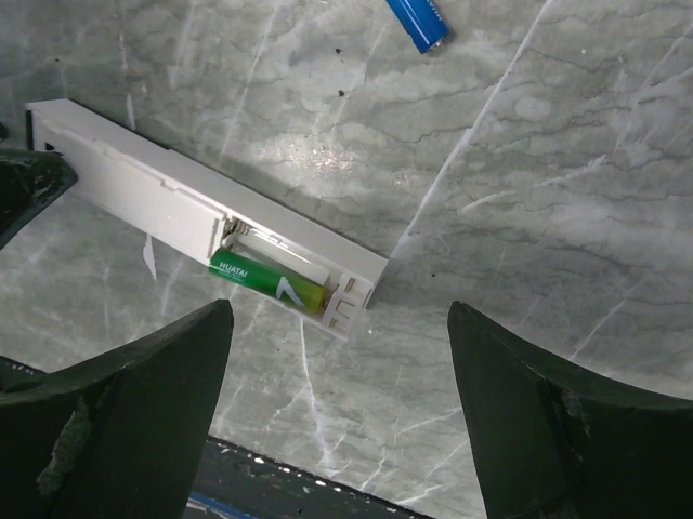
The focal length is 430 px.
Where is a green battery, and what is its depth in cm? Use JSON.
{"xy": [292, 289], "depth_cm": 15.5}
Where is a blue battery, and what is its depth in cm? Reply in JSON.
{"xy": [419, 16], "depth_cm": 12.0}
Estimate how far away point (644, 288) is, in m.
0.140
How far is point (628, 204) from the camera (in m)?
0.131
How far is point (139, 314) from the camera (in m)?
0.227
